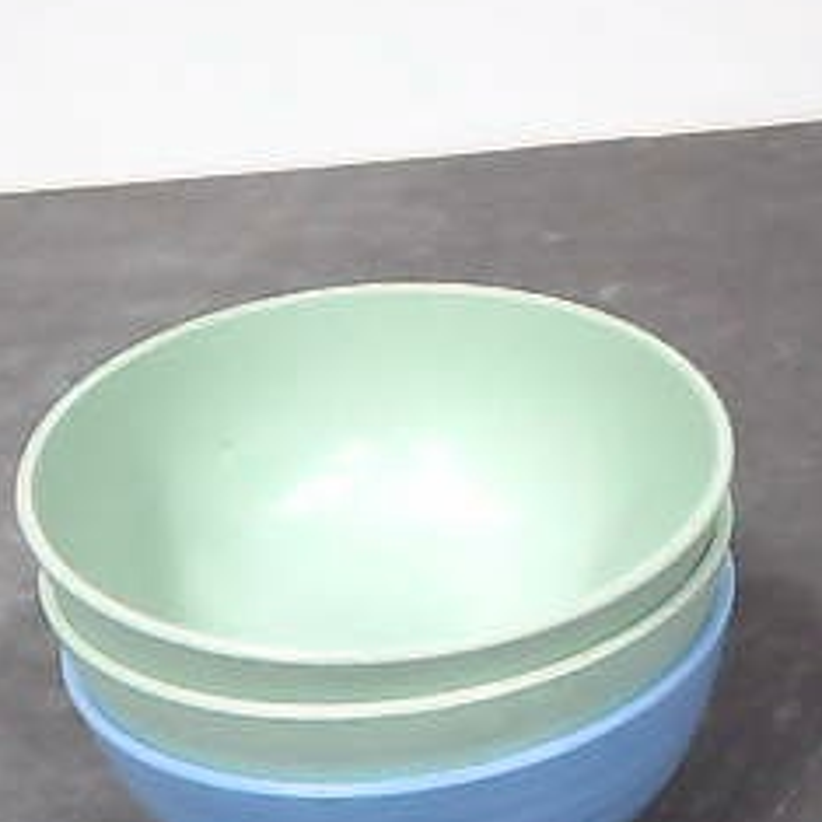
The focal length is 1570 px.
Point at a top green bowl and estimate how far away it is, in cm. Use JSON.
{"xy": [379, 491], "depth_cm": 37.1}
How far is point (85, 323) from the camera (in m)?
0.639
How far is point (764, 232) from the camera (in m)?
0.603
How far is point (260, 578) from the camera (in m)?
0.361
